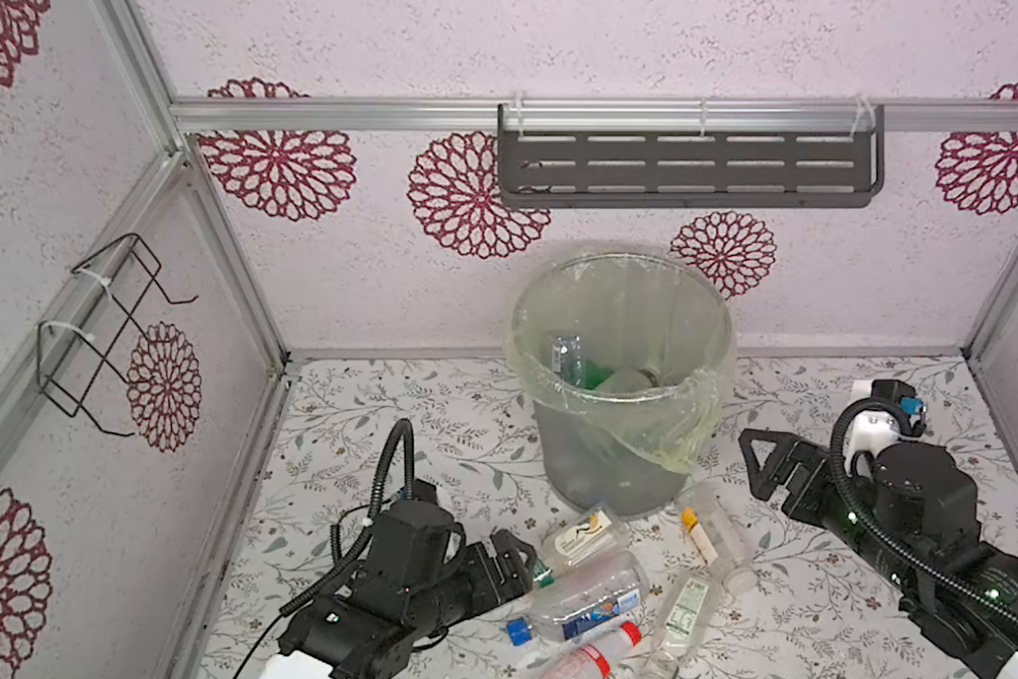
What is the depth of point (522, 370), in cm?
83.2
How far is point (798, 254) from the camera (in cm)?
115.0
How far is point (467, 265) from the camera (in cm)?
115.1
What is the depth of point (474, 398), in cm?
117.5
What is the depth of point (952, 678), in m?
0.89
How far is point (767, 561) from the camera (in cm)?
99.3
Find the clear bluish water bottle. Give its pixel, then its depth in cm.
(567, 351), 93.7 cm
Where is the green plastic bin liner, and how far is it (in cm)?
(638, 350), 105.4 cm
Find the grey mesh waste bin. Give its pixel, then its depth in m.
(622, 355), 1.056 m
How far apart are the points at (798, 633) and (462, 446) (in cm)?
54.4
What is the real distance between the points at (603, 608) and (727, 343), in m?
0.35
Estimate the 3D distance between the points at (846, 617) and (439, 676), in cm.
51.3
